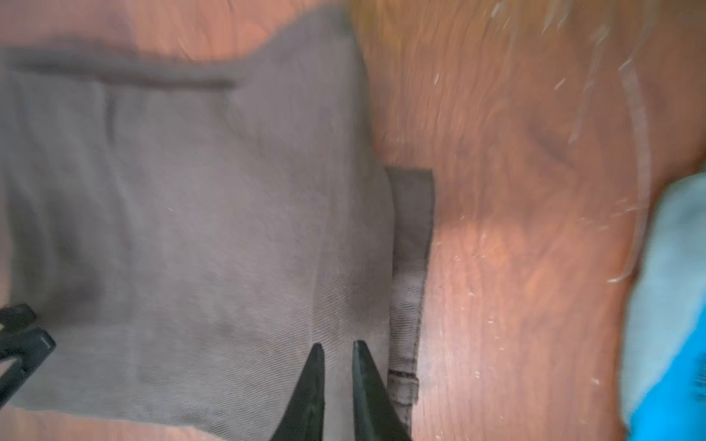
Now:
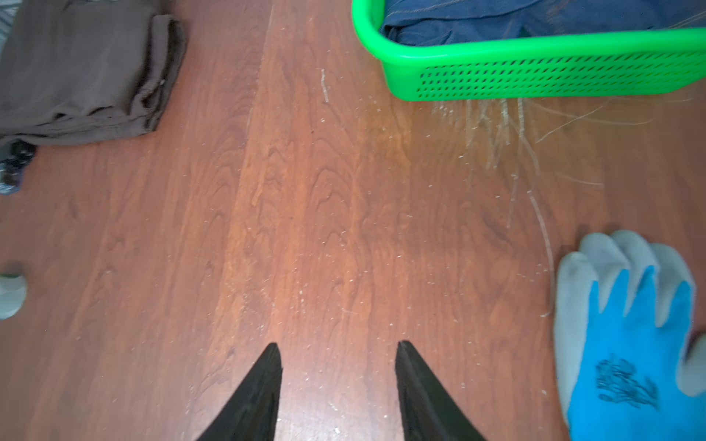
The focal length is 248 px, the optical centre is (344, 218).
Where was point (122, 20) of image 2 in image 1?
out of view
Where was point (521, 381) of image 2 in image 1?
[564, 368]
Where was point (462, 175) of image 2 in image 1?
[494, 49]
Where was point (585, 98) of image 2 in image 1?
out of view
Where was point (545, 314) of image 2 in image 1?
[617, 278]
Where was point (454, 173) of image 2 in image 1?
[481, 48]
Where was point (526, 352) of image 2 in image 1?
[577, 331]
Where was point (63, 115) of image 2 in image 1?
out of view
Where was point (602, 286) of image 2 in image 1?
out of view
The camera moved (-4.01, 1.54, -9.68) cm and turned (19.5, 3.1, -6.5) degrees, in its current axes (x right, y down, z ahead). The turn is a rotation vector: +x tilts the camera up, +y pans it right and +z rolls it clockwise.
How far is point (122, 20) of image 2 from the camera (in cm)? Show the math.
Match in image 1: out of view, so can't triangulate
Depth ≈ 34.9 cm
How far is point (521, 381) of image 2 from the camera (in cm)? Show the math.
Match in image 1: (564, 368)
Lens distortion: small, but non-square pixels can throw off triangulation
Depth ≈ 21.7 cm
